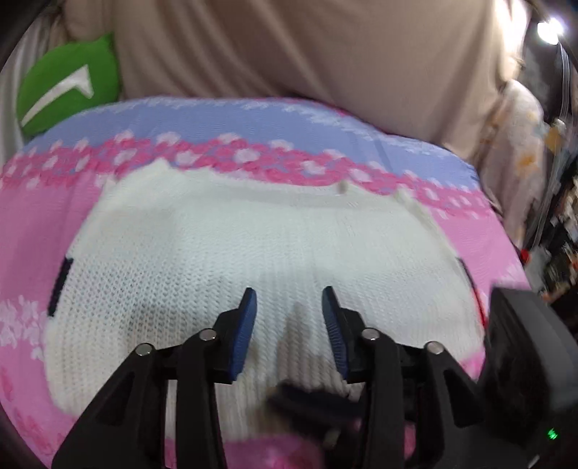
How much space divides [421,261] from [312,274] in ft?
0.385

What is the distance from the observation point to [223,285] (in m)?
0.135

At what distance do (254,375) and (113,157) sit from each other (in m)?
0.309

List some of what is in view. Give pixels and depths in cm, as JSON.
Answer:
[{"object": "beige curtain", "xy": [307, 47], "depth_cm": 34.6}, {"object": "white knitted garment", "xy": [253, 245], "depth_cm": 16.4}]

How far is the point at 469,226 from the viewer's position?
0.360 m

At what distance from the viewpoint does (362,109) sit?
0.489m

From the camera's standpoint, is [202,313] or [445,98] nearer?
[202,313]

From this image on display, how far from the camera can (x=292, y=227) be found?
189 mm

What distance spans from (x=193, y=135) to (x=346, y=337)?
12.99 inches

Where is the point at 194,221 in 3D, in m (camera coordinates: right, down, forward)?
(-0.074, -0.012, 0.164)

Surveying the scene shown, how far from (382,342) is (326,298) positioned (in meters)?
0.042

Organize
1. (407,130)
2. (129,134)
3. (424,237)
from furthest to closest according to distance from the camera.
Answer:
(407,130) > (129,134) > (424,237)

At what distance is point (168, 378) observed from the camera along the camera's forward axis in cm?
6.4

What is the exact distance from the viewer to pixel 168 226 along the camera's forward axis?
154mm

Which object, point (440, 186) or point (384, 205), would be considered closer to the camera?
point (384, 205)

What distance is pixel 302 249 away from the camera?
0.174m

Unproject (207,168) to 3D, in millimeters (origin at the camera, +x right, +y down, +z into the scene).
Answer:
(-93, -78, 235)

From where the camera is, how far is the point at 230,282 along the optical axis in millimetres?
139
